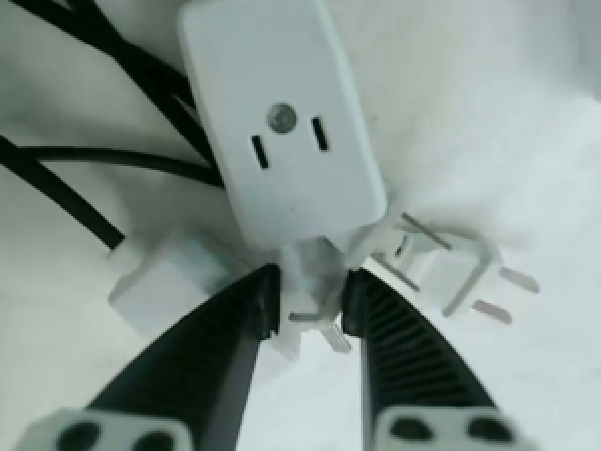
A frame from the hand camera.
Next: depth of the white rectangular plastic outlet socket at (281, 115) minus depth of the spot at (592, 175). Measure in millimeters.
-29
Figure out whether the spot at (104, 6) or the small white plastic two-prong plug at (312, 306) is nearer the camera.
spot at (104, 6)
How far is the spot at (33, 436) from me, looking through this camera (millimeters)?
71
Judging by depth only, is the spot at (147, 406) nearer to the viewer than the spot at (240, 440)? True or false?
true
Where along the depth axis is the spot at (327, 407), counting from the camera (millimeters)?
158
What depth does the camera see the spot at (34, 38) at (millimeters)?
105
